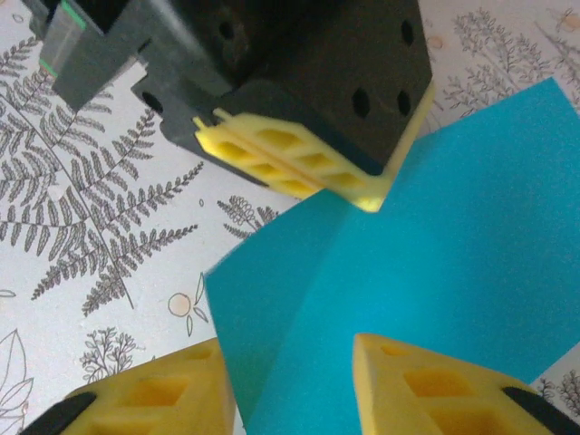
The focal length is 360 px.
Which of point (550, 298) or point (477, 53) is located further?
point (477, 53)

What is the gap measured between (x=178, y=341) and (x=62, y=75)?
0.09m

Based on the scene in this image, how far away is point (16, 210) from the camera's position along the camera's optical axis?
135 mm

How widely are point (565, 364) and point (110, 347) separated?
6.64 inches

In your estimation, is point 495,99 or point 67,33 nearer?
point 67,33

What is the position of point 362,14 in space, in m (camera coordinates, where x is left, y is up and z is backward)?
(-0.014, 0.042, -0.072)

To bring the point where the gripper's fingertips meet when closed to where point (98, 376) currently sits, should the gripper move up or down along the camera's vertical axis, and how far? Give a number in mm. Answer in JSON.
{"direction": "down", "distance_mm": 18}

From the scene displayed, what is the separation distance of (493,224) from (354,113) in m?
0.09

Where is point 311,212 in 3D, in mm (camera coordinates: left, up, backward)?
(-6, 2, -120)

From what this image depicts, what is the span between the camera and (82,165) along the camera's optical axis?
14.4cm

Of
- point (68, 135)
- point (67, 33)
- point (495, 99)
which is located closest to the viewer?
point (67, 33)

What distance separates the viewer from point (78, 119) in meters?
0.15

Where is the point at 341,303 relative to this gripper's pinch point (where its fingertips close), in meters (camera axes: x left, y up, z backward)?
(-0.015, 0.008, -0.022)

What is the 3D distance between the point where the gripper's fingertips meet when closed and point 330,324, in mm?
22

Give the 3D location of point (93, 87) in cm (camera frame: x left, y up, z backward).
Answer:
(4.7, 3.1, -8.3)

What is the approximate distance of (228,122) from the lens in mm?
76

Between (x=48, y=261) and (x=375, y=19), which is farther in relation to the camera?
(x=48, y=261)

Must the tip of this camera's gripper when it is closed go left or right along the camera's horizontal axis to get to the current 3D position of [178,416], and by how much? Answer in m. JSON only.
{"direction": "left", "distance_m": 0.020}

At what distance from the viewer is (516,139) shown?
150mm

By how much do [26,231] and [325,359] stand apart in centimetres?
12.0

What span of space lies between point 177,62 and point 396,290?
97mm

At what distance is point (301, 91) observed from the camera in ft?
0.20

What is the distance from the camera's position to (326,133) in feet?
0.23

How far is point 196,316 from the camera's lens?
0.13 m

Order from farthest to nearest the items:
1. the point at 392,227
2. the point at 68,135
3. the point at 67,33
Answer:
the point at 68,135, the point at 392,227, the point at 67,33

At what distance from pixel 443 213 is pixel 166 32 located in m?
0.11

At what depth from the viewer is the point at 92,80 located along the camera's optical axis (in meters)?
0.08
